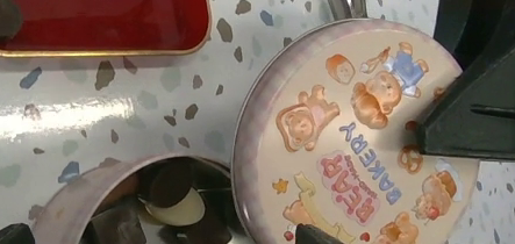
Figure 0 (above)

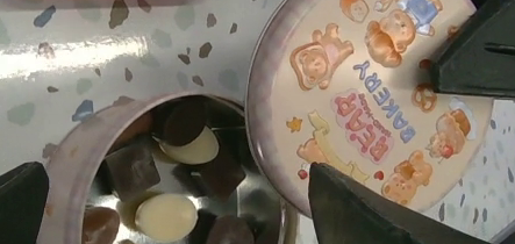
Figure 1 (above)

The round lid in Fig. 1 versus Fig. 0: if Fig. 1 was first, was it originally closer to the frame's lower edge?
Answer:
no
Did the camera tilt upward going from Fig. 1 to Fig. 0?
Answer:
yes
